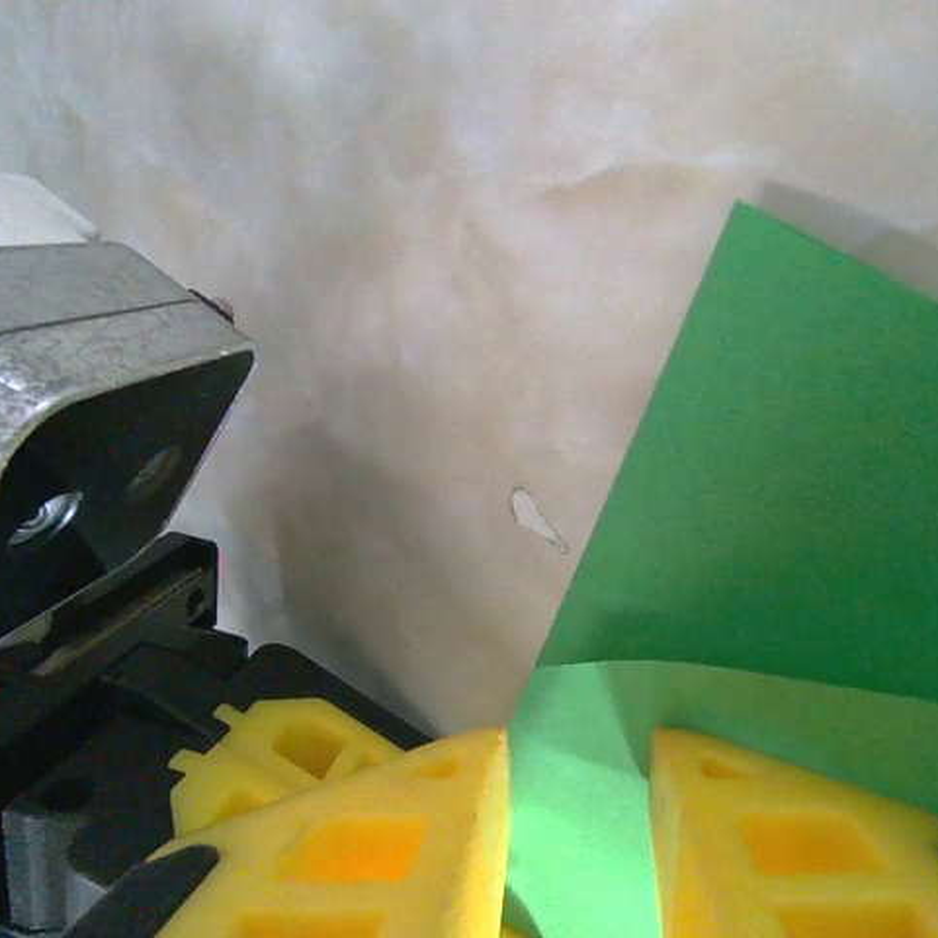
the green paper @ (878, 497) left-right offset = 1 inch right
